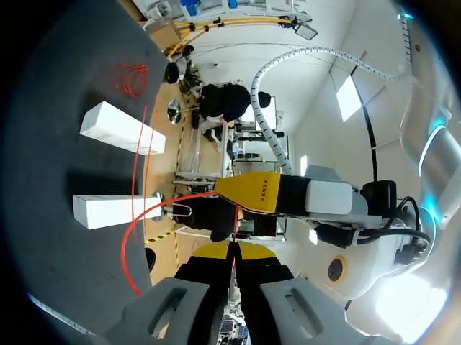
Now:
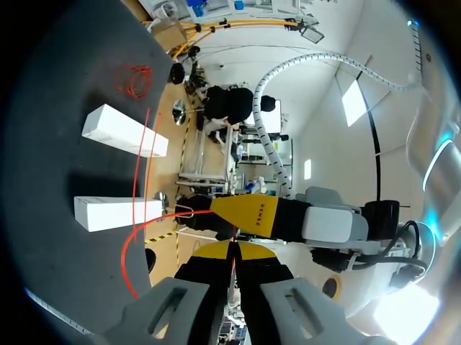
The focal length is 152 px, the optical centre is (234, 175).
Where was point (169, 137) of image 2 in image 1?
[166, 134]
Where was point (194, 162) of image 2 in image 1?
[190, 161]
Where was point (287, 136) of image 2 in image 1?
[282, 133]
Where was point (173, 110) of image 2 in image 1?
[169, 109]
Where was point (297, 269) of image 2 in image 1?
[297, 266]
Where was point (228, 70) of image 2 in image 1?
[222, 69]
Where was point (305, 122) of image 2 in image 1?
[300, 119]
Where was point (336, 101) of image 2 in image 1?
[331, 97]
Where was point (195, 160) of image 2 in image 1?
[191, 159]
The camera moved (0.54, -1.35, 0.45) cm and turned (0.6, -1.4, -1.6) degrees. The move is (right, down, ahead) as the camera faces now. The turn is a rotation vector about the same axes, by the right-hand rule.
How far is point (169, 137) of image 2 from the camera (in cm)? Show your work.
Match in image 1: (166, 134)
Lens distortion: too large to triangulate
Depth by eye: about 184.6 cm
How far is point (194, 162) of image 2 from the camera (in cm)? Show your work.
Match in image 1: (190, 161)
Lens distortion: small
With the camera's turn undone = (190, 161) rotated by (-0.6, 1.4, 1.6) degrees = (194, 162)
Shift in x = 194 - 194 = 0 px, too small to triangulate
Depth by eye: about 262.7 cm
